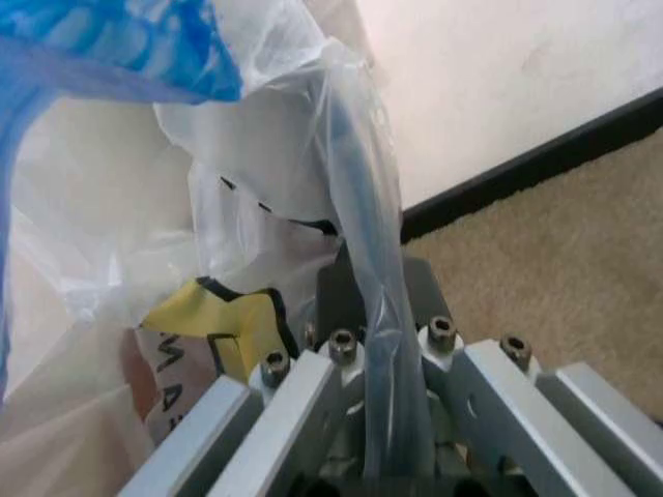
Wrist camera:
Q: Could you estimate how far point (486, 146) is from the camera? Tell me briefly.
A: Point (486, 146) lies at roughly 45.0 centimeters from the camera.
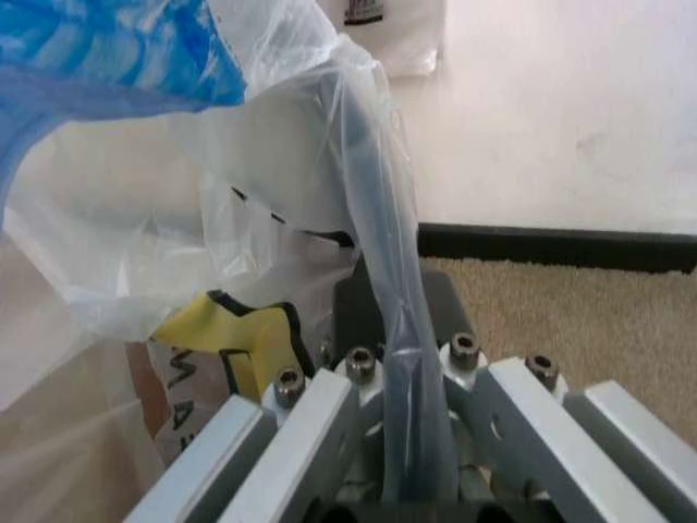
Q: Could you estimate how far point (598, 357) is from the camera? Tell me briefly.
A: Point (598, 357) lies at roughly 43.2 centimeters from the camera.
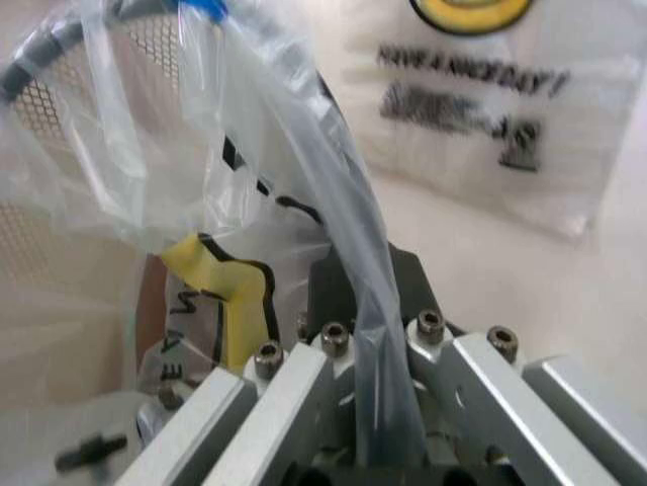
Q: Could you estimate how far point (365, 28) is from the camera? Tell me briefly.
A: Point (365, 28) lies at roughly 40.1 centimeters from the camera.
